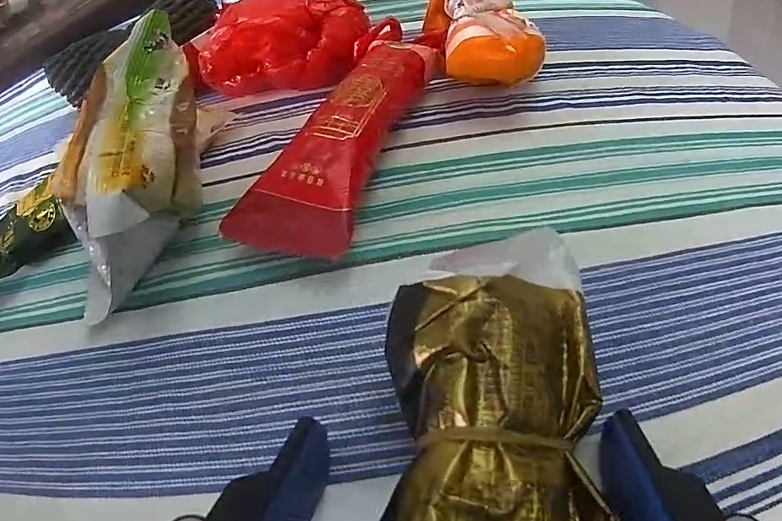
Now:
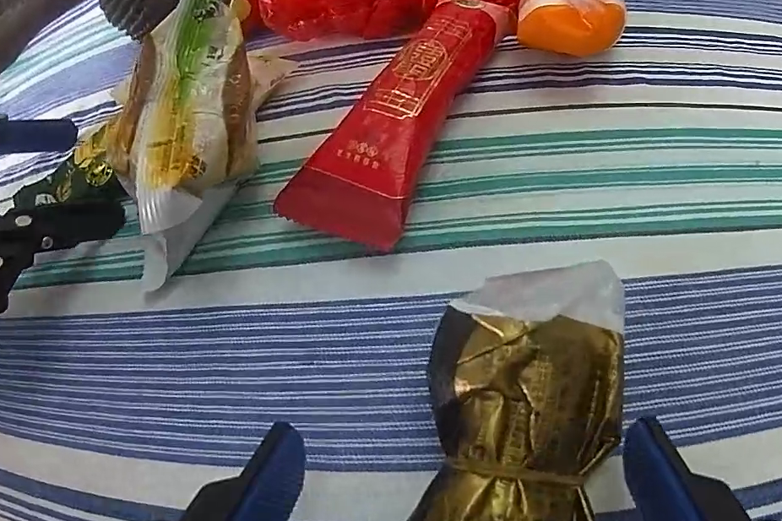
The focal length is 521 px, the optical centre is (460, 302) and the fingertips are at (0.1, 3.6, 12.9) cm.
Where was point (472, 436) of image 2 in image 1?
[440, 405]
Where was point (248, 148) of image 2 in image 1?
[192, 180]
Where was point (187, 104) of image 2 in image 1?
[136, 124]
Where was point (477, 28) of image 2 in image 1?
[408, 65]
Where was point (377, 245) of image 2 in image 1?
[325, 257]
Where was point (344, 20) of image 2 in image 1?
[279, 73]
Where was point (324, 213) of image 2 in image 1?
[271, 231]
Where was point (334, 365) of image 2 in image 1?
[289, 378]
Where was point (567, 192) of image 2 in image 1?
[508, 202]
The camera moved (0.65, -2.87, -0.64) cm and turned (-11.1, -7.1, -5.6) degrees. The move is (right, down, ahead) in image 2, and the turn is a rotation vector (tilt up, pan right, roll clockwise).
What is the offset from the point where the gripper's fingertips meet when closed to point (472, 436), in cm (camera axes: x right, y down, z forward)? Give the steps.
In image 1: (440, 405)
Lens distortion: small
Without the rotation = (440, 405) rotated by (11.1, 7.1, 5.6) degrees = (500, 304)
Parallax in y = 304 − 436 = -132 px
Pixels from centre = 304 − 302 = 2 px
Depth = (focal length × move down − pixels from centre × move ahead) / parallax = (521 × (-2.87) − 2 × (-0.64)) / (-132) = (-1495.27 − (-1.28)) / (-132) = -1493.99 / (-132) = 11.3 cm
Right of the camera = (x − centre x) × depth / focal length = (472 − 460) × 11.3 / 521 = 0.3 cm
Down from the camera = (y − centre y) × depth / focal length = (436 − 302) × 11.3 / 521 = 2.9 cm
From the fingertips = (right, down, depth) − fingertips = (0.3, 2.9, 11.3) − (0.1, 3.6, 12.9) = (0.2, -0.7, -1.6) cm
Between the fingers? yes
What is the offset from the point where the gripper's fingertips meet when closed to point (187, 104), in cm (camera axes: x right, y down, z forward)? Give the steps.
In image 1: (136, 124)
Lens distortion: too large to triangulate
Depth ≈ 13.4 cm
Right of the camera ≈ -8.3 cm
Down from the camera ≈ -6.0 cm
From the fingertips = (right, down, depth) − fingertips = (-8.3, -6.0, 13.4) − (0.1, 3.6, 12.9) = (-8.4, -9.6, 0.5) cm
Between the fingers? no
